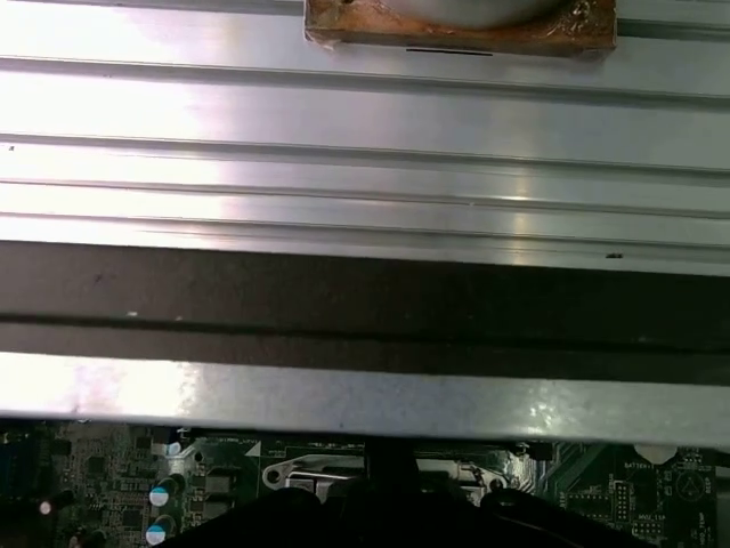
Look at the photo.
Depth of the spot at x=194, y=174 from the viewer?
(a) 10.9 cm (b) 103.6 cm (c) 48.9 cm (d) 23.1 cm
d
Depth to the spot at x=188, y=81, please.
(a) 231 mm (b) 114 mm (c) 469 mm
a
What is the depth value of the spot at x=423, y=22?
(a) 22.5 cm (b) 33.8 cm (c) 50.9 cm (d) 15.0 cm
a
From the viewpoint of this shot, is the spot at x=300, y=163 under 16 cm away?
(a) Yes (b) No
b
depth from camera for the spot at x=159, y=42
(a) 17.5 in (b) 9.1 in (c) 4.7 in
b
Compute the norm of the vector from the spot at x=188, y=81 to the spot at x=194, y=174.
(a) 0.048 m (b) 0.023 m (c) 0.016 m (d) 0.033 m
a
